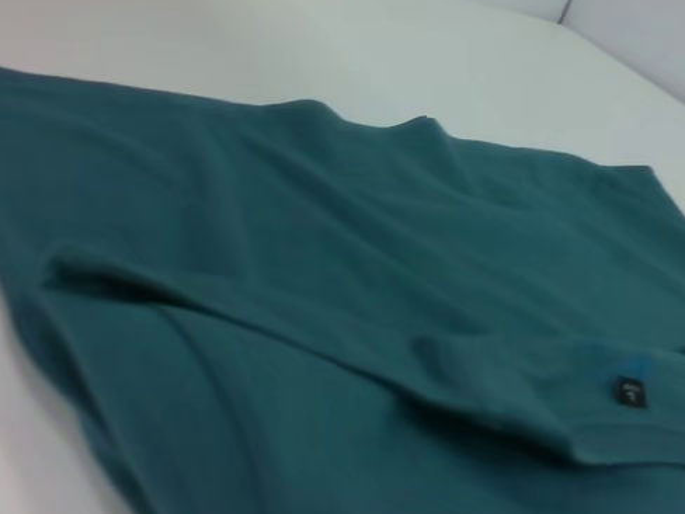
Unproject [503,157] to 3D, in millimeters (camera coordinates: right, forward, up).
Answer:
(113, 608, 70)

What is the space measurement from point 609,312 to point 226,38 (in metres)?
0.34

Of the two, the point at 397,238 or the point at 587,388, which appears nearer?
the point at 587,388

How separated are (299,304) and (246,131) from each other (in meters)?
0.16

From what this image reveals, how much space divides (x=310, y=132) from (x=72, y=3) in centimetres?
19.7

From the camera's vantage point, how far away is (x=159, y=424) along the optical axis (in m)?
0.25

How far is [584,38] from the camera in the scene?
111.8 cm

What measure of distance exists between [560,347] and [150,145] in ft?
0.74

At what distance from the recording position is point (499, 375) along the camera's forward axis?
0.36 m

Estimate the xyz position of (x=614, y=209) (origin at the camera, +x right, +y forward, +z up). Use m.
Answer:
(0.185, 0.592, 0.032)

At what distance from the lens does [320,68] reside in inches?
25.72

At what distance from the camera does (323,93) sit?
0.61 meters

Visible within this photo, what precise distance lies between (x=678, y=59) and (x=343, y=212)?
2.382 ft

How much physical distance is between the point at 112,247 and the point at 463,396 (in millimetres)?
152

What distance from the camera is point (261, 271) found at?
0.38 m

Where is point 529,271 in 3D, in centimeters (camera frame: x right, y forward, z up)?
(10.4, 47.6, -0.8)

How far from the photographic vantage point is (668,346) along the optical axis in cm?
45.5

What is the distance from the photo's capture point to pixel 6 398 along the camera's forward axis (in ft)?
0.87

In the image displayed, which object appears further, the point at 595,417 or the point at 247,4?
the point at 247,4

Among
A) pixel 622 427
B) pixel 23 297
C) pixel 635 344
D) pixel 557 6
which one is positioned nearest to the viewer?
pixel 23 297

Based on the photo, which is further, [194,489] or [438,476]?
[438,476]

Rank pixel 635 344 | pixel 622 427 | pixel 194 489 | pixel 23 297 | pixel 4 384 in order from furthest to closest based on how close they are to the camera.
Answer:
pixel 635 344, pixel 622 427, pixel 23 297, pixel 4 384, pixel 194 489

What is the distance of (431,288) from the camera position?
1.328 feet
